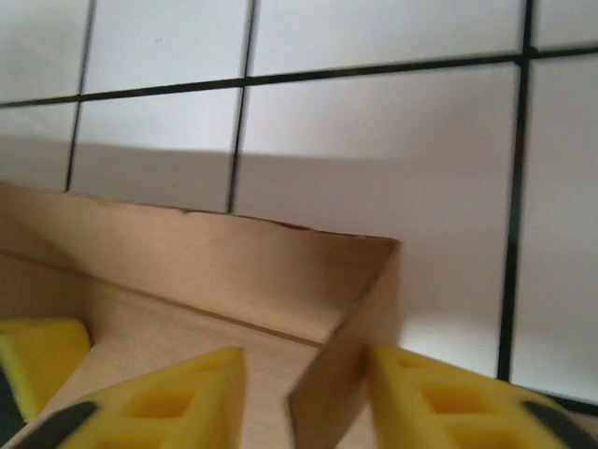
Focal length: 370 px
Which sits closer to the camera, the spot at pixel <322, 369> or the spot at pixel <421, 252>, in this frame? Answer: The spot at pixel <322, 369> is the nearer one.
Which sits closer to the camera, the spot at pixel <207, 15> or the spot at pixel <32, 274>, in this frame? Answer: The spot at pixel <207, 15> is the nearer one.
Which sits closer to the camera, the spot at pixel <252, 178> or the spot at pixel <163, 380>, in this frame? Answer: The spot at pixel <163, 380> is the nearer one.
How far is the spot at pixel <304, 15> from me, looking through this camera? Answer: Looks like 5.6 inches.
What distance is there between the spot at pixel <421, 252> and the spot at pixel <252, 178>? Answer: Roughly 2.7 inches in a straight line.
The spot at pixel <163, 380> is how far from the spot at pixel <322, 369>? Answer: It's about 1.3 inches.
